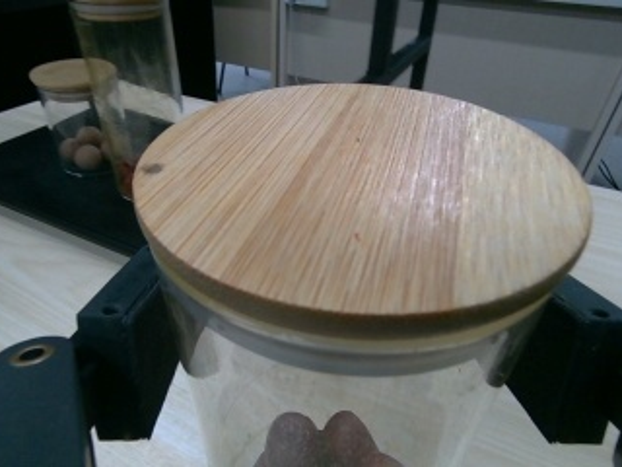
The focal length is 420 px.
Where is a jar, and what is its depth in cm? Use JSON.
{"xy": [61, 82], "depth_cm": 34.3}
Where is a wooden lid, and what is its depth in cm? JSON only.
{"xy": [362, 211], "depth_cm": 5.9}
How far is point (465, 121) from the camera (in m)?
0.082
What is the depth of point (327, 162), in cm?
7.0
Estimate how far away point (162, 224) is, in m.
0.057
